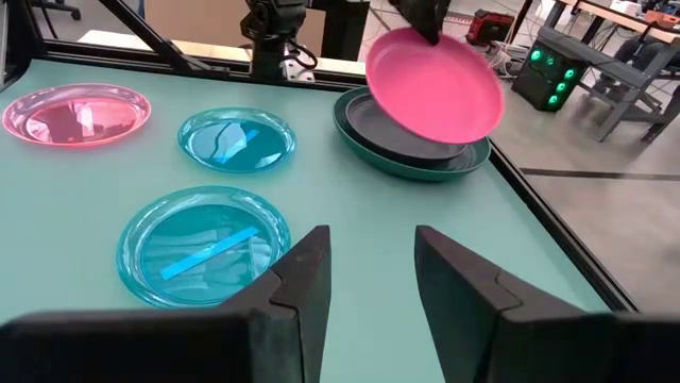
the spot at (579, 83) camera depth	3.30 metres
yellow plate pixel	yellow plate not visible
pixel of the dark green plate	(371, 155)
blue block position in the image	can't see any blue block
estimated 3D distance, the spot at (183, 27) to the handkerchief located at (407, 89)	not found
